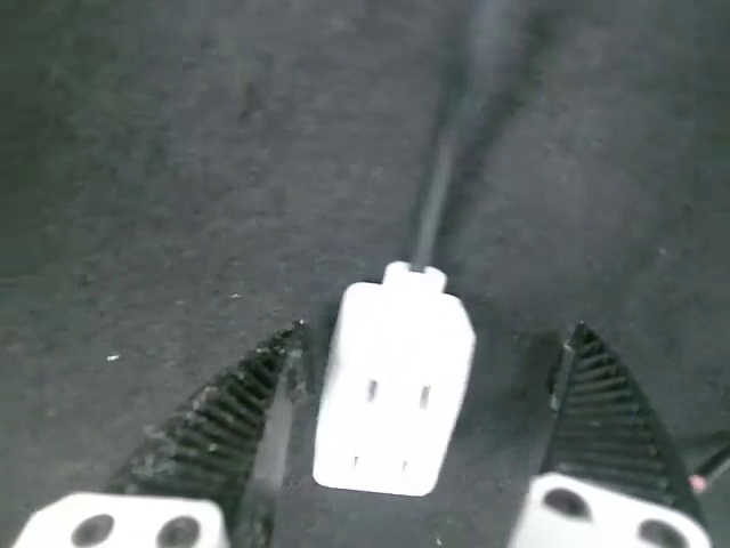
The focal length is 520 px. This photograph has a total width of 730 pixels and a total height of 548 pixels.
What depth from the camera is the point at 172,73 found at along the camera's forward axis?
0.336 ft

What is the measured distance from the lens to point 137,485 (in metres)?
0.082

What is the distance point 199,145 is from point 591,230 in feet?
0.287

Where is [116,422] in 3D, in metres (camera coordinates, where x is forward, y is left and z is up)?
(0.136, 0.063, -0.041)

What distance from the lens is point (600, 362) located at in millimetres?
109

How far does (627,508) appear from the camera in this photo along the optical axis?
72 mm

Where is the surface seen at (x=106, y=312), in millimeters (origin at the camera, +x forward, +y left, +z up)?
(122, 59, -10)

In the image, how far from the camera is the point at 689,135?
0.109 m

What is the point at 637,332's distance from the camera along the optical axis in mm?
128

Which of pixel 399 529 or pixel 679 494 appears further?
pixel 399 529

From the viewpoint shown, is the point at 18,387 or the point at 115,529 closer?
the point at 115,529

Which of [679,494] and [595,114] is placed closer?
[679,494]

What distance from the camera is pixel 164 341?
0.411ft

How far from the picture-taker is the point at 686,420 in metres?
0.139

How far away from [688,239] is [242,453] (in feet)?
0.350

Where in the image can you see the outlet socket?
[395, 389]

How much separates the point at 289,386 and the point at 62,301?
0.058 m
